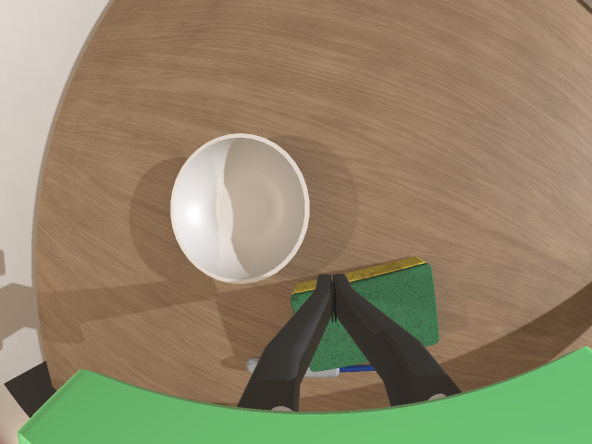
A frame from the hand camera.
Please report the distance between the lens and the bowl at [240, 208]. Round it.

20 centimetres from the camera.

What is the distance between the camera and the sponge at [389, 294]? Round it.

Roughly 16 centimetres from the viewpoint.

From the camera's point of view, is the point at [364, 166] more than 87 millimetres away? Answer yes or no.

yes

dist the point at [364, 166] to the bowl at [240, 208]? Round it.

I'd say 10 centimetres.

